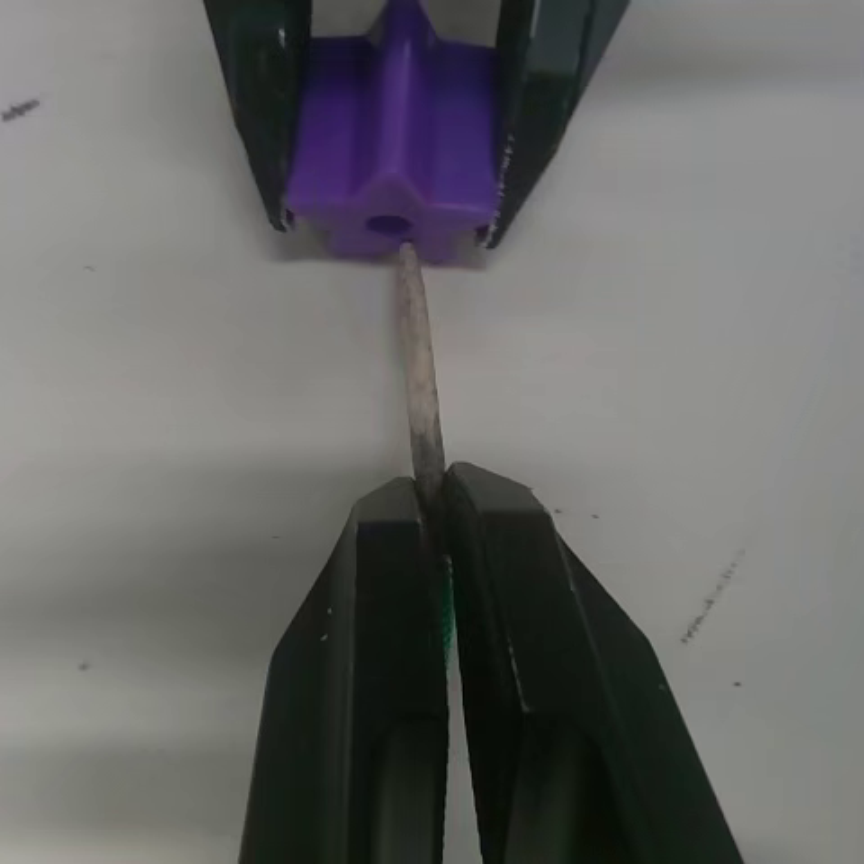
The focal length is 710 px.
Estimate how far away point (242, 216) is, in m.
0.125
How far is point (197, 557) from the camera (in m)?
0.113
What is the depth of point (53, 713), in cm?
10.9
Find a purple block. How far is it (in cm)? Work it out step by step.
Location: (393, 166)
Opposite edges: (298, 125), (493, 133)
Apparent span = sqrt((493 - 298)**2 + (133 - 125)**2) = 195 px
Physical span ~ 2.9 cm
Distance from the camera = focal length * physical span / apparent span = 710 * 2.9 / 195 = 10.6 cm
